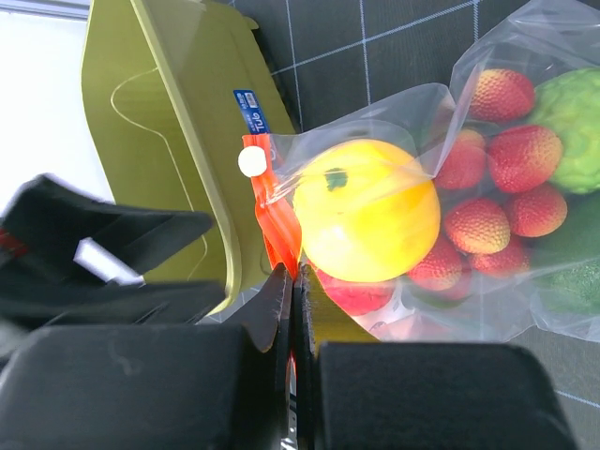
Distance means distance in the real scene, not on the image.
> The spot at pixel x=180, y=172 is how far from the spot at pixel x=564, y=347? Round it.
0.54m
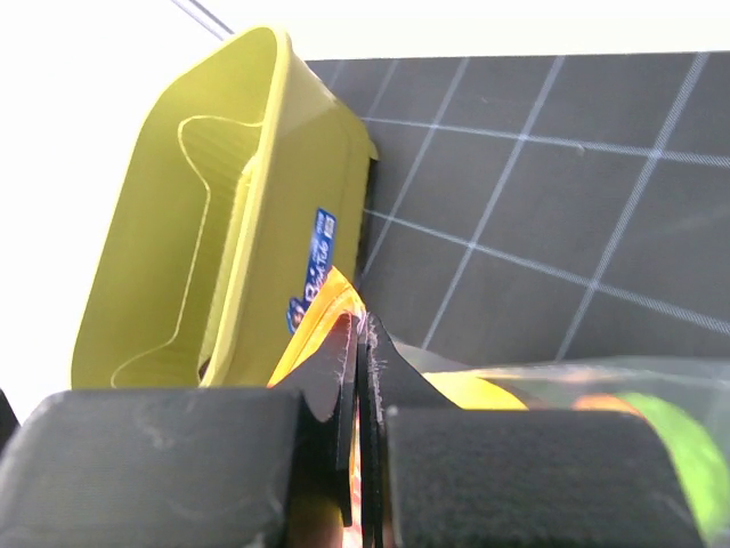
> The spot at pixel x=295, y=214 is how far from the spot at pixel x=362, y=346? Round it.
0.27m
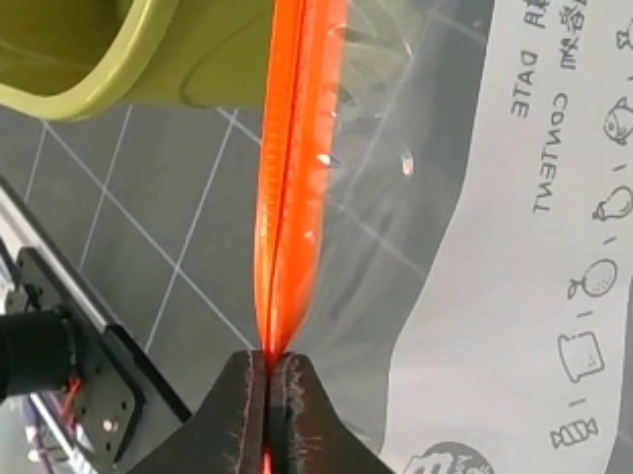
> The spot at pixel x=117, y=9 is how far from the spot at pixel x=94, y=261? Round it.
0.20m
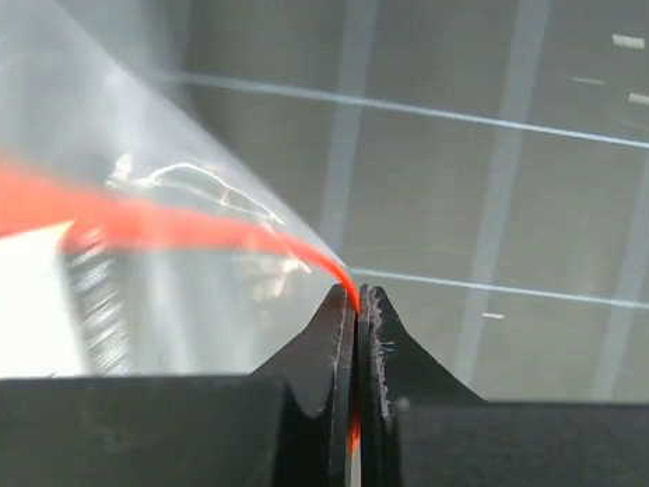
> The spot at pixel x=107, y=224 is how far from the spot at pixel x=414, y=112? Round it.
0.21m
